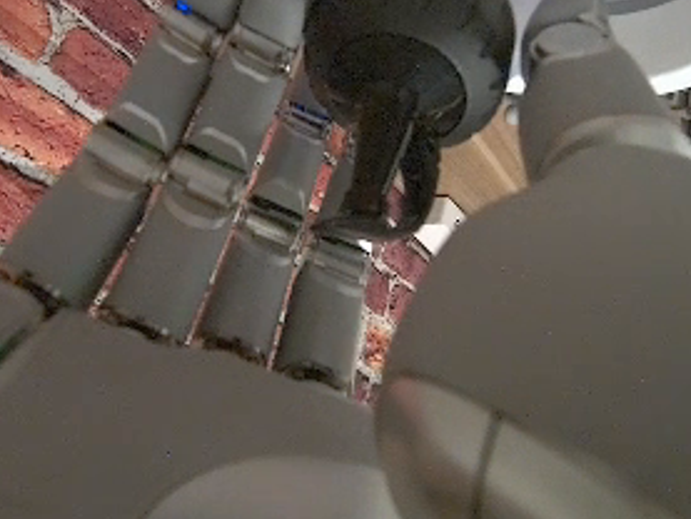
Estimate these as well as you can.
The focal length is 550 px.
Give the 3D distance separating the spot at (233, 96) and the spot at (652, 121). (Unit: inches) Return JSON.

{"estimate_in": 2.8}

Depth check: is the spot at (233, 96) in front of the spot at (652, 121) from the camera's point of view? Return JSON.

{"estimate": false}

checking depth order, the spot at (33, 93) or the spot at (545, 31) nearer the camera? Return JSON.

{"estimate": "spot at (545, 31)"}

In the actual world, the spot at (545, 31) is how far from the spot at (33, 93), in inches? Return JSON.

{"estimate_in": 18.7}

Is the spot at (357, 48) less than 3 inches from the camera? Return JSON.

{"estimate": false}

